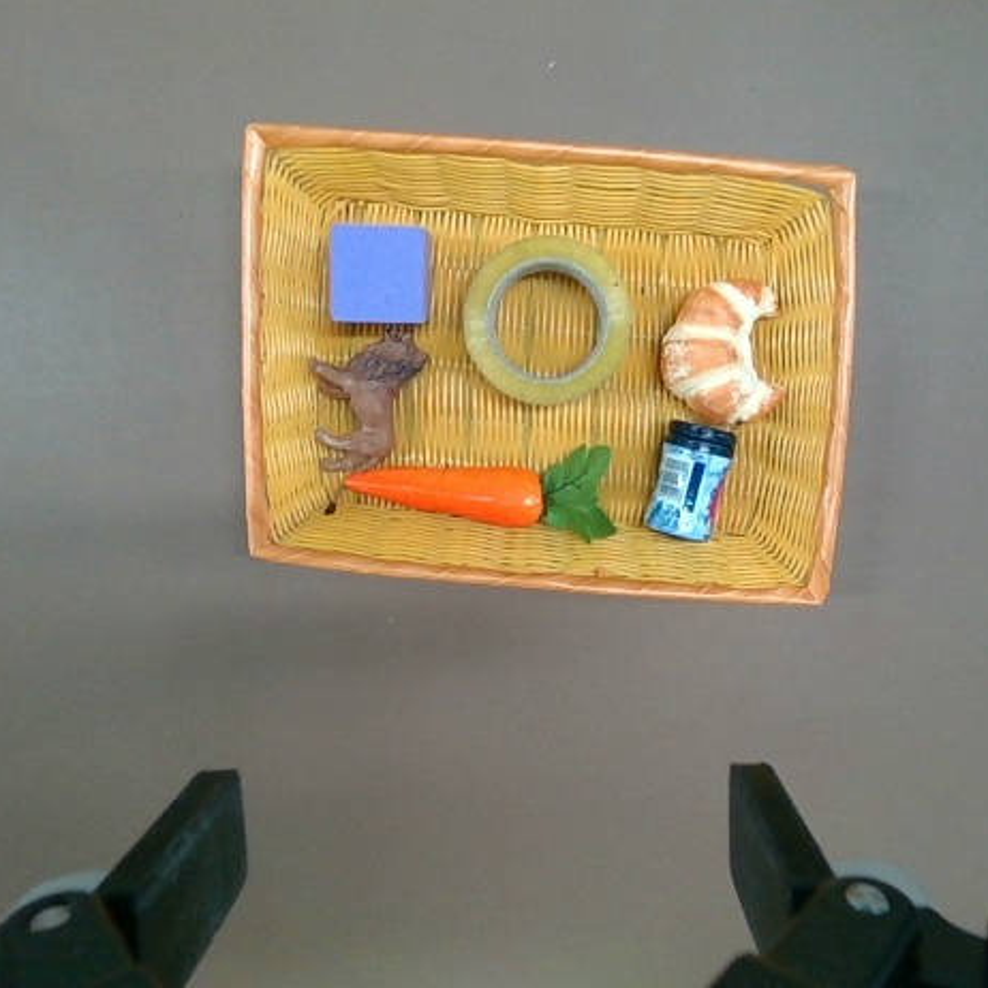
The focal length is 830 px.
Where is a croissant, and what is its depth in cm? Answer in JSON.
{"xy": [706, 347], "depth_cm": 55.3}
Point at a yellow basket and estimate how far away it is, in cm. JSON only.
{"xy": [683, 223], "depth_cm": 57.6}
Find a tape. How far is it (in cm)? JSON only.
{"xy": [535, 255], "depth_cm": 54.4}
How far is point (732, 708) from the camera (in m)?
0.632
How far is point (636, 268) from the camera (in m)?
0.592
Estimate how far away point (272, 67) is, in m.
0.581
